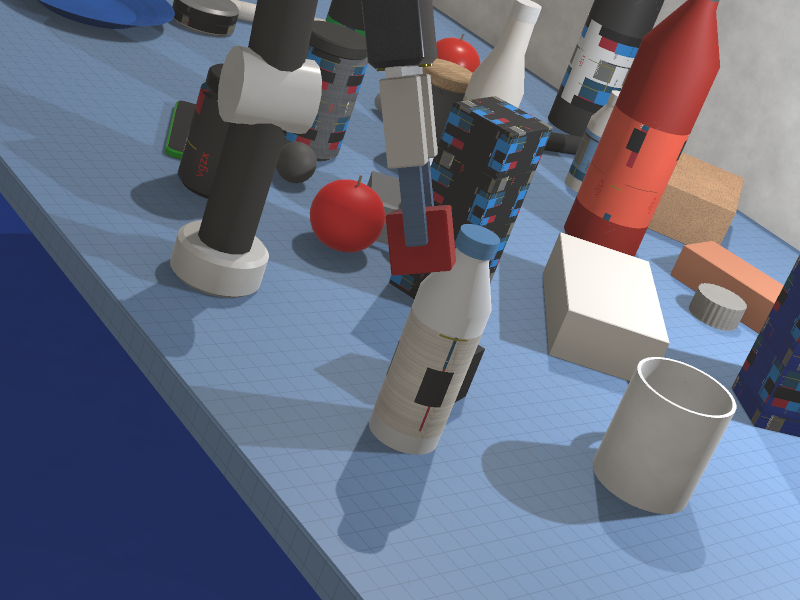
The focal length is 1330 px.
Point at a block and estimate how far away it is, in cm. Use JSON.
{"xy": [426, 254], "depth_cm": 79.3}
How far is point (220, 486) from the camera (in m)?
2.457
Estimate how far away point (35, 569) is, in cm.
211.2
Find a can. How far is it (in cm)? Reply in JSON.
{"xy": [207, 16], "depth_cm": 169.9}
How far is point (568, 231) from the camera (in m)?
1.508
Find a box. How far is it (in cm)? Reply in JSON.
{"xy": [697, 202], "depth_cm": 158.4}
